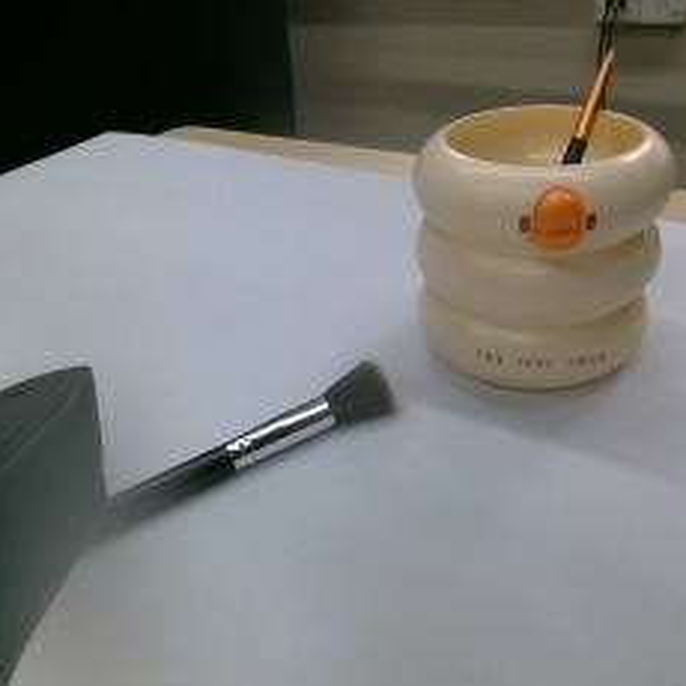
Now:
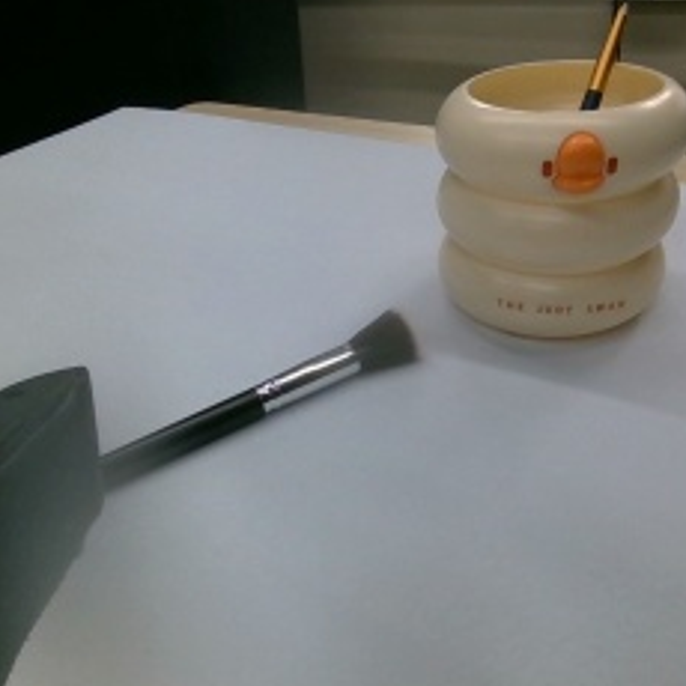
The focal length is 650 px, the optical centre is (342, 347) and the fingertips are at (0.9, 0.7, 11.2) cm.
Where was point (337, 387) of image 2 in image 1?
[311, 442]
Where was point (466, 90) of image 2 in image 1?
[444, 138]
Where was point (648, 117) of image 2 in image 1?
[628, 171]
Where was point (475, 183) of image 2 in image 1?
[453, 233]
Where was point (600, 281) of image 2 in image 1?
[581, 335]
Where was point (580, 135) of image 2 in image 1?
[558, 191]
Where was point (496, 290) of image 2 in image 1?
[475, 342]
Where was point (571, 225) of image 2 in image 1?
[550, 278]
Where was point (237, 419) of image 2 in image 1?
[209, 476]
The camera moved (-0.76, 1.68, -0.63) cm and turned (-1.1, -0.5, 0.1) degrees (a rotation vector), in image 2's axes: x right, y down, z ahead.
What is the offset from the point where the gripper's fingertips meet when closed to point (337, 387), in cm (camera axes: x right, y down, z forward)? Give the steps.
Match in image 1: (311, 442)
Lens distortion: small
With the camera's turn undone = (311, 442) rotated by (1.1, 0.5, -0.1) degrees = (317, 429)
Shift in y = 429 - 387 = 42 px
Pixels from centre = 429 - 347 = 82 px
Depth = (focal length * move down - pixels from centre * move ahead) / shift = (650 * 1.68 - 82 * (-0.63)) / 42 = (1092 - (-51.66)) / 42 = 1143.66 / 42 = 27.2 cm
Right of the camera = (x - centre x) * depth / focal length = (337 - 342) * 27.2 / 650 = -0.2 cm
Down from the camera = (y - centre y) * depth / focal length = (387 - 347) * 27.2 / 650 = 1.7 cm
From the fingertips = (right, down, depth) - fingertips = (-0.2, 1.7, 27.2) - (0.9, 0.7, 11.2) = (-1.1, 1.0, 16.0) cm
Between the fingers? no
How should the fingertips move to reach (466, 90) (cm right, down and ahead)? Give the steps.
Match in image 1: (444, 138)
Lens distortion: small
With the camera's turn undone = (444, 138) rotated by (1.1, 0.5, -0.1) degrees = (450, 124)
Shift in y = 124 - 90 = 34 px
Pixels from centre = 124 - 347 = -223 px
Depth = (focal length * move down - pixels from centre * move ahead) / shift = (650 * 1.68 - (-223) * (-0.63)) / 34 = (1092 - 140.49) / 34 = 951.51 / 34 = 28.0 cm
Right of the camera = (x - centre x) * depth / focal length = (466 - 342) * 28.0 / 650 = 5.3 cm
Down from the camera = (y - centre y) * depth / focal length = (90 - 347) * 28.0 / 650 = -11.1 cm
From the fingertips = (right, down, depth) - fingertips = (5.3, -11.1, 28.0) - (0.9, 0.7, 11.2) = (4.4, -11.8, 16.8) cm
Between the fingers? no
